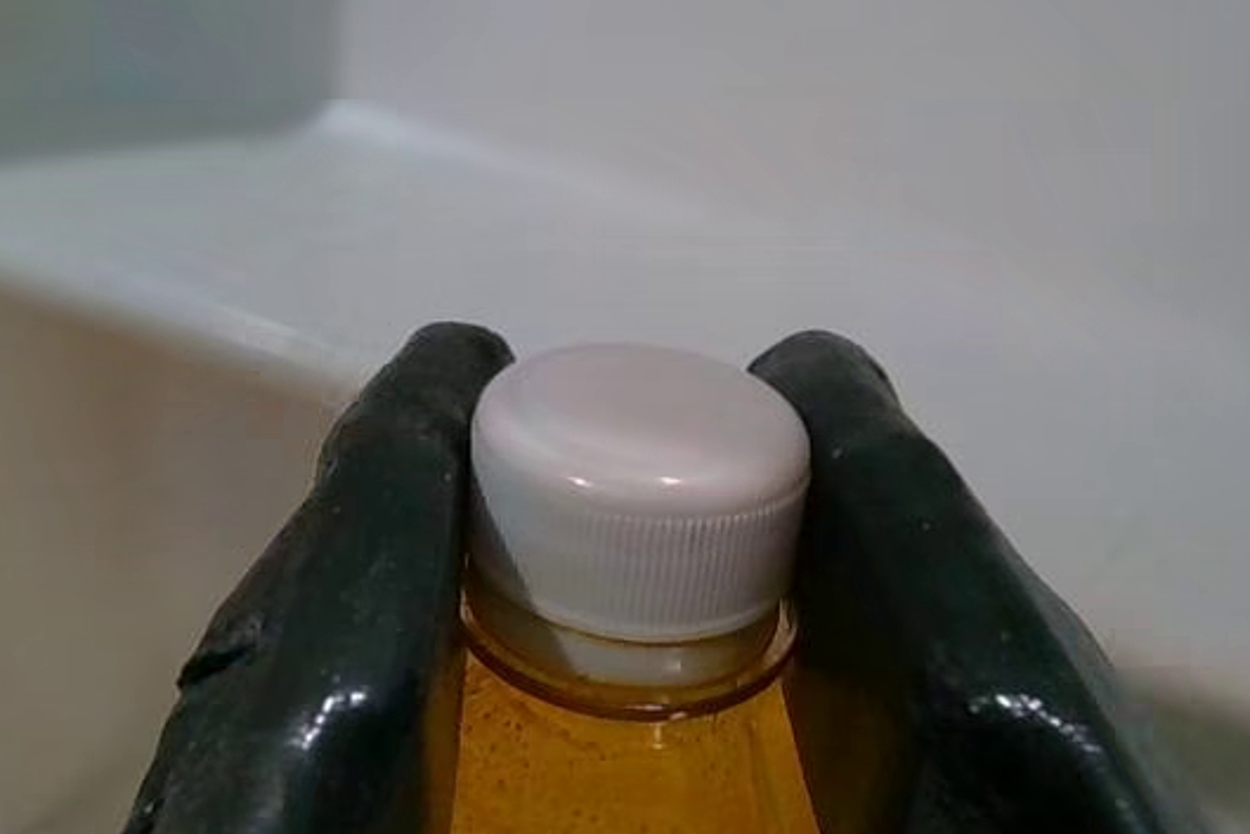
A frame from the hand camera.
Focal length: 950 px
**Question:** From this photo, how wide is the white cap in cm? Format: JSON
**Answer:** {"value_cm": 2.5}

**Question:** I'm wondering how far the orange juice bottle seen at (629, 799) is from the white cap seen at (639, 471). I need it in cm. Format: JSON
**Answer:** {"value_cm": 2.8}

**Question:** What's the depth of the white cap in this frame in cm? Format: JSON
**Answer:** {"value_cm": 7.1}

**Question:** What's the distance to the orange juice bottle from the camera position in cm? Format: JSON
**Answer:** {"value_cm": 7.6}

